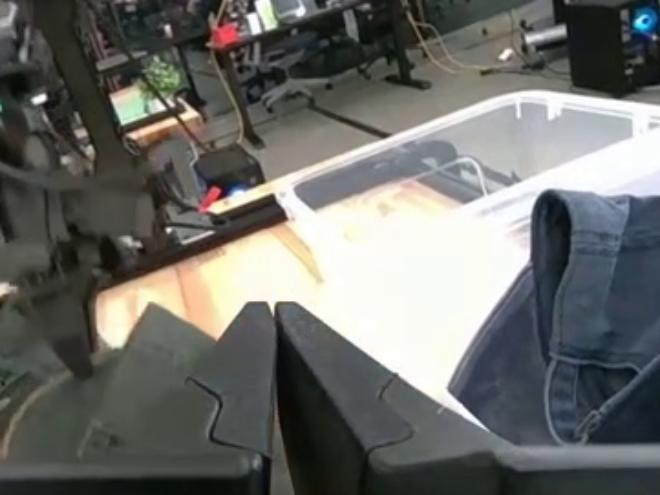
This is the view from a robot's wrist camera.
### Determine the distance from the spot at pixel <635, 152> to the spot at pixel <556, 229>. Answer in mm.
Around 95 millimetres.

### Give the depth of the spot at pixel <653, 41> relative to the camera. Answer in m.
3.275 metres from the camera.

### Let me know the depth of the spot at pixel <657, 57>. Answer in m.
Roughly 3.313 metres.

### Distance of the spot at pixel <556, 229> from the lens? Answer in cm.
That's 34.4 centimetres.

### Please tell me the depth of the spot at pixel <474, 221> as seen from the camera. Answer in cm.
Close to 36.9 centimetres.

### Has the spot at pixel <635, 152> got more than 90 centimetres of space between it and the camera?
No.

